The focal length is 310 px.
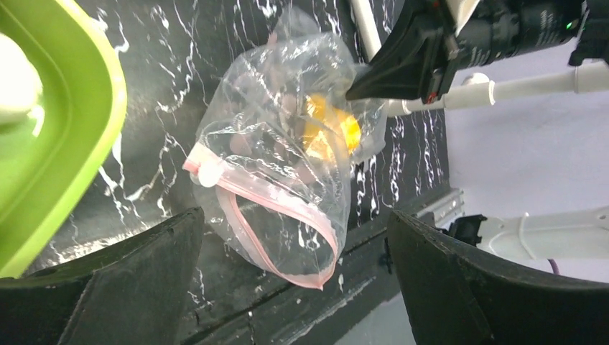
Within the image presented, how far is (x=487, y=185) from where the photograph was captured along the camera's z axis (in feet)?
2.560

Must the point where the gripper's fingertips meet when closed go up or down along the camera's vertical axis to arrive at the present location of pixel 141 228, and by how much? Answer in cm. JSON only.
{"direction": "down", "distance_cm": 3.0}

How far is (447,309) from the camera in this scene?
88mm

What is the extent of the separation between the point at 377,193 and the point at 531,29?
1.085ft

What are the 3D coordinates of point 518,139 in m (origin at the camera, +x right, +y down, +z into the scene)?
(0.509, -0.084, 0.711)

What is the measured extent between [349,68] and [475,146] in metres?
0.593

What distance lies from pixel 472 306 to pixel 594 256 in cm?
46.4

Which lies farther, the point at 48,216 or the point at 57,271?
the point at 48,216

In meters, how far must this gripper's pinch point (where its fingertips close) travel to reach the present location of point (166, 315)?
0.068

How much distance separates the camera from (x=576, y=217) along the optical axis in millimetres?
402

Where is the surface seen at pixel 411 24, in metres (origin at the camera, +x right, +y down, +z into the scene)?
(0.098, -0.132, 0.269)

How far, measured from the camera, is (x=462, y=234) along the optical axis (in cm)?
52.4

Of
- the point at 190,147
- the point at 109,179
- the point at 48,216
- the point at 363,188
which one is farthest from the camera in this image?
the point at 363,188

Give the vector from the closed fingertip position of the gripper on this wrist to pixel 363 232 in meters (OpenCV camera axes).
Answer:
(0.111, 0.077, 0.370)

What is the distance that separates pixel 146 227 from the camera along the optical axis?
0.921ft

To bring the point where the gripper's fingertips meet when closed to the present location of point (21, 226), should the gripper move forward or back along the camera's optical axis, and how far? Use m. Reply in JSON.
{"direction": "forward", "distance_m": 0.030}

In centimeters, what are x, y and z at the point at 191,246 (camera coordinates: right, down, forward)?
(-4.6, 3.0, 13.2)

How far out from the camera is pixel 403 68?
307 mm

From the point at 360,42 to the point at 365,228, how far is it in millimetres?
309

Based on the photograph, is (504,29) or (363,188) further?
(363,188)

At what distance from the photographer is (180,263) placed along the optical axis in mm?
119

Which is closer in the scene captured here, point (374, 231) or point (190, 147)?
point (190, 147)

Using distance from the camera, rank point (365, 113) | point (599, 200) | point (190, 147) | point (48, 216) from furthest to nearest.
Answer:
point (599, 200) > point (365, 113) > point (190, 147) > point (48, 216)

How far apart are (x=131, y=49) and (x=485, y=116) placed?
0.770 metres

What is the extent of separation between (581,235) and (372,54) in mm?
382

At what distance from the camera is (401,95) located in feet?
1.118

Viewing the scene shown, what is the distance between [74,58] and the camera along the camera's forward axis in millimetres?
201
